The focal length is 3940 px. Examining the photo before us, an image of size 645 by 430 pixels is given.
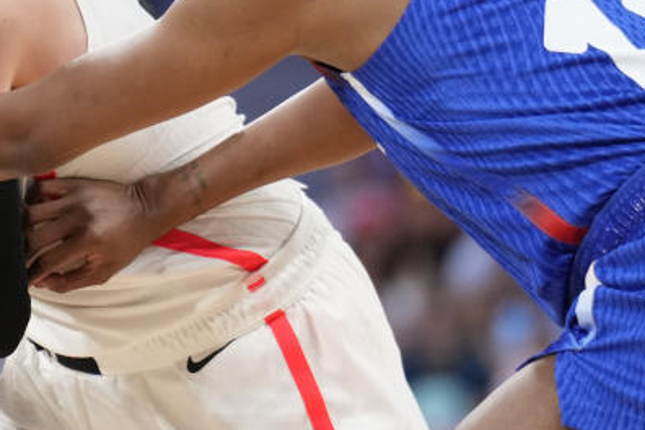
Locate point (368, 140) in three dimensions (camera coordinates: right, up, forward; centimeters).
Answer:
(8, 13, 698)

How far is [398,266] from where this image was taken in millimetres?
16509

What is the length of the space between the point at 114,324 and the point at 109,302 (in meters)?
0.04

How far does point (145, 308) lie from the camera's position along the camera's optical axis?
6.74 meters

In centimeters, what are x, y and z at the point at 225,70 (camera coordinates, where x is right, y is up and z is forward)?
(-13, 20, 541)

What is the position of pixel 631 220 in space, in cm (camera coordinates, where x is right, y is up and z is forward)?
(41, -1, 519)

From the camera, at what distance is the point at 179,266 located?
6.73 meters

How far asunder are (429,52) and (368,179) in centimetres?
1282

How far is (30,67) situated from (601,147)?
4.21 feet

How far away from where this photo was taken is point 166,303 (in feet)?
22.1

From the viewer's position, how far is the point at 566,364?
5196mm

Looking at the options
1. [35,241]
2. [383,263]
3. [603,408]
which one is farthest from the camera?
[383,263]

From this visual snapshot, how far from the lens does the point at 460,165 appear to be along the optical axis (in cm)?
545

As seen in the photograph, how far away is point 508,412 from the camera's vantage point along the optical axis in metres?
5.23

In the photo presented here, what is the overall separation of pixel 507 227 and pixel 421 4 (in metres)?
0.34

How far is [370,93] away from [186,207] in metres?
1.16

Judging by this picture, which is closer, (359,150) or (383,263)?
(359,150)

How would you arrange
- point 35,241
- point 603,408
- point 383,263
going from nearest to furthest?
point 603,408 < point 35,241 < point 383,263

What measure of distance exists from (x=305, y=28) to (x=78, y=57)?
51cm

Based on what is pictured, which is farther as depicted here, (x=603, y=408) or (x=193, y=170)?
(x=193, y=170)

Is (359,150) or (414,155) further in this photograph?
(359,150)

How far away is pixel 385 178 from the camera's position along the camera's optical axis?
1805 cm

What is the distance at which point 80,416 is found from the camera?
6933 mm
